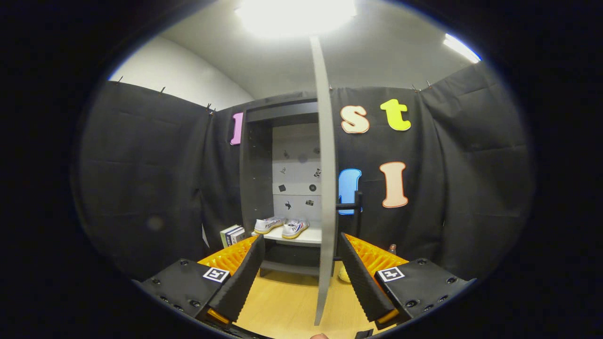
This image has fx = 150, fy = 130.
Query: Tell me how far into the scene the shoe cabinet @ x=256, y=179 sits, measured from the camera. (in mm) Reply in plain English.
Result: The shoe cabinet @ x=256, y=179 sits about 688 millimeters away.
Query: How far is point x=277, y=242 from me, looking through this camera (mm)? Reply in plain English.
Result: Approximately 805 millimeters.
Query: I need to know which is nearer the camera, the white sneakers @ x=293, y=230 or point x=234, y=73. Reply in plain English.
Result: The white sneakers @ x=293, y=230, it seems.
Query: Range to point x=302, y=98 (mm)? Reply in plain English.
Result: It's 519 millimeters away.
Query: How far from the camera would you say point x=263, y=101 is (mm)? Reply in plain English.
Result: Point x=263, y=101 sits about 1013 millimeters away.
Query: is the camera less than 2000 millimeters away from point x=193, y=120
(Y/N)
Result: Y
